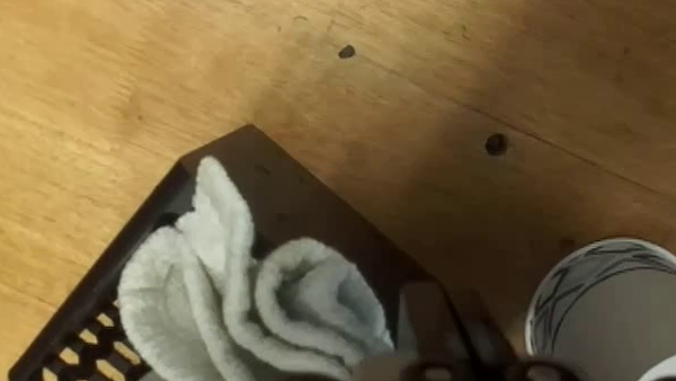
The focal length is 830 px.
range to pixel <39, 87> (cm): 33.5
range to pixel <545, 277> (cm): 33.6
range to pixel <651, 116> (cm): 32.5
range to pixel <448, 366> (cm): 12.9
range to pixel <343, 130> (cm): 33.1
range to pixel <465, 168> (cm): 33.2
